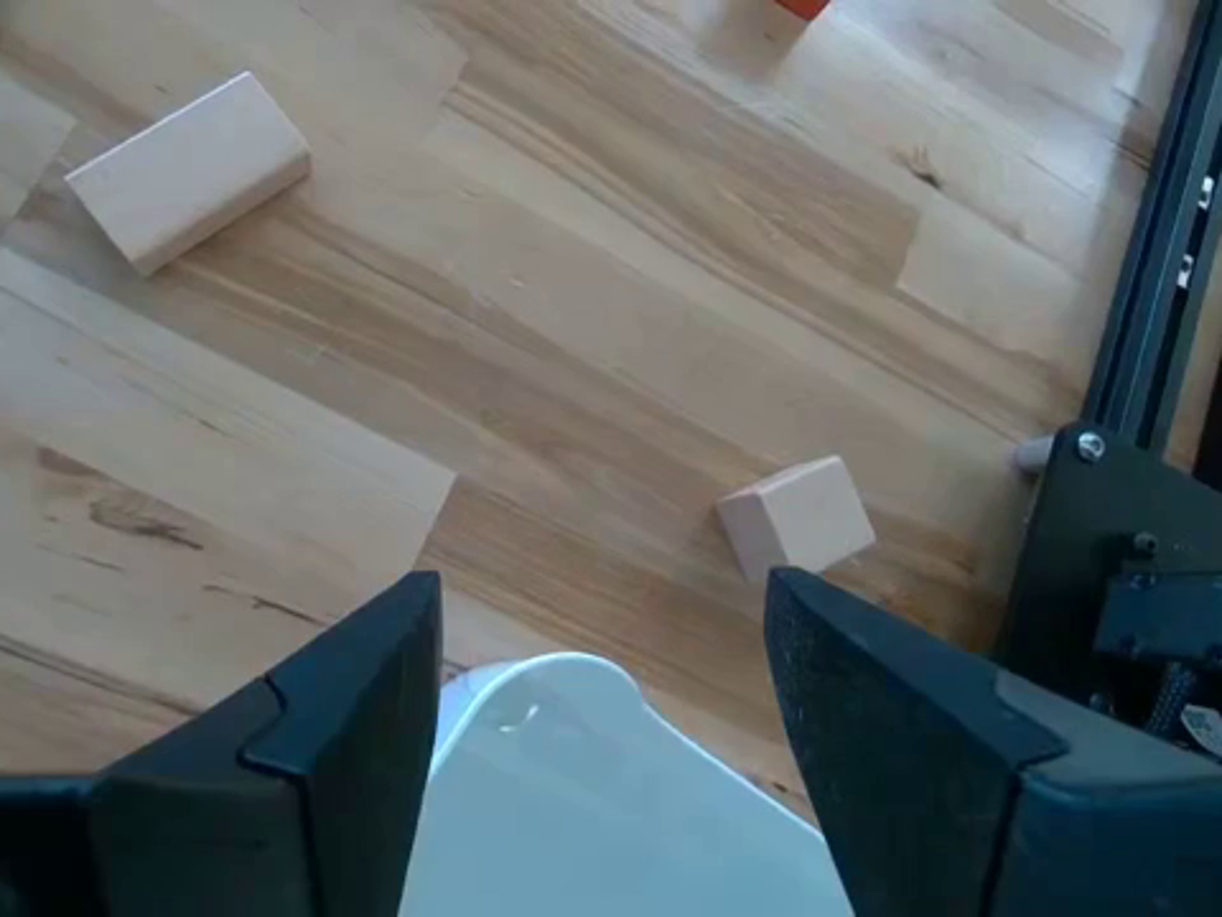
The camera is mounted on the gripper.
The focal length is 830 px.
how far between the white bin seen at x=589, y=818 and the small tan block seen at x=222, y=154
0.206m.
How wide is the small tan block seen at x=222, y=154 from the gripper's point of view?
0.034m.
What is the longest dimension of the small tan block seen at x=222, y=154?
0.061m.
